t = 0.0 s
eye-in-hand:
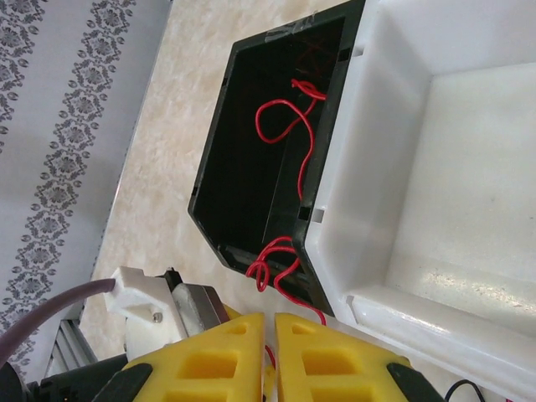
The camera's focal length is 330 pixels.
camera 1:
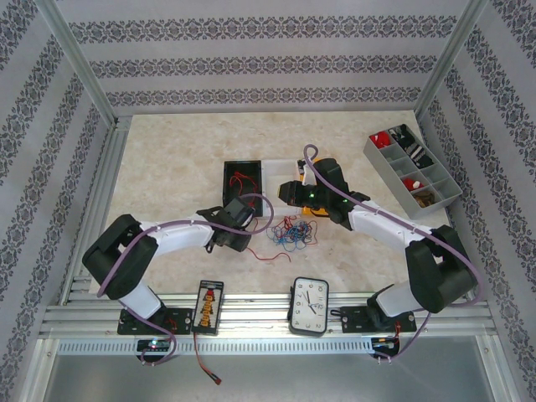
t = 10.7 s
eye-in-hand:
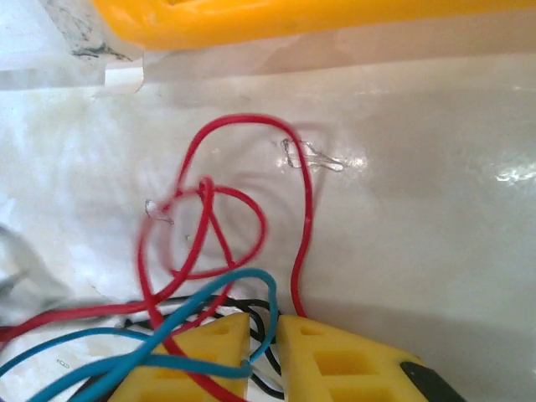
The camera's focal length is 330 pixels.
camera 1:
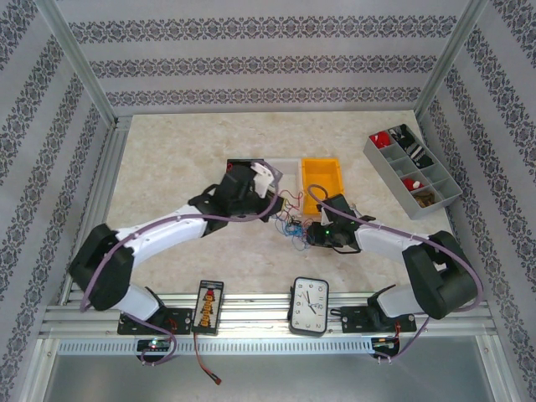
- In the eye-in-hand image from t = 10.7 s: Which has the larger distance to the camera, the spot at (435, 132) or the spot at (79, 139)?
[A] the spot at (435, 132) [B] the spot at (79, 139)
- B
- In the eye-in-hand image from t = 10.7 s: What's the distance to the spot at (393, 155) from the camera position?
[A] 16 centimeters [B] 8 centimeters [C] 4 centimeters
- B
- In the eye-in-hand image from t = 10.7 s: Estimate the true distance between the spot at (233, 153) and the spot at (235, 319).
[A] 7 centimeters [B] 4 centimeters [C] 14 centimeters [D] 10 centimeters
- B
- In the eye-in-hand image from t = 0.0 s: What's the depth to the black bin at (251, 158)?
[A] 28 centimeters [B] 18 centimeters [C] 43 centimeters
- A
